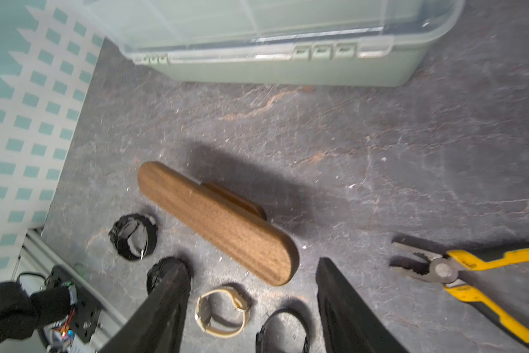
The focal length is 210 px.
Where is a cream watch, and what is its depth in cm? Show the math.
Location: (203, 306)
Endpoints: (198, 325), (245, 301)
Size in the image = √((245 - 198)² + (325 - 301)²) = 53 px
Actual size ≈ 7.5 cm
Distance from the camera = focal length · actual size / size in the image = 210 · 7.5 / 53 = 29.7 cm
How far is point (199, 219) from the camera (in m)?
0.265
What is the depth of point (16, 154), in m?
0.587
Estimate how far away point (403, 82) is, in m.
0.260
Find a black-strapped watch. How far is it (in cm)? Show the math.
Location: (131, 222)
Endpoints: (122, 216), (147, 255)
Size in the image = √((147 - 122)² + (255 - 216)²) = 46 px
Actual size ≈ 8.0 cm
Distance from the camera = focal length · actual size / size in the image = 210 · 8.0 / 46 = 36.5 cm
